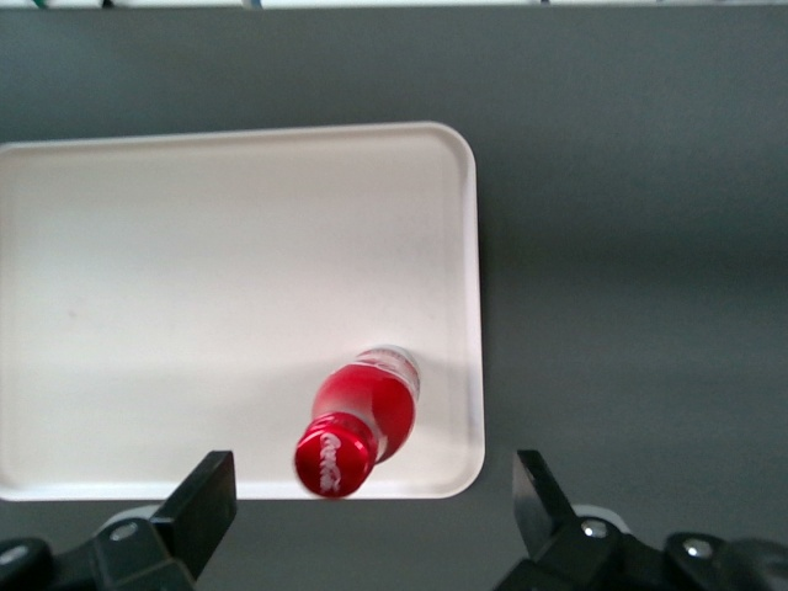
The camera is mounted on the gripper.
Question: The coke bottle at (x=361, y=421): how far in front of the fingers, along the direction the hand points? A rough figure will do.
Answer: About 4cm.

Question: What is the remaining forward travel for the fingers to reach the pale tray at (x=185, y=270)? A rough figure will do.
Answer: About 21cm.

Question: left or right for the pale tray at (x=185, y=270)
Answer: Left.

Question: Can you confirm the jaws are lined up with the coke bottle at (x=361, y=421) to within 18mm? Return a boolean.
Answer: True

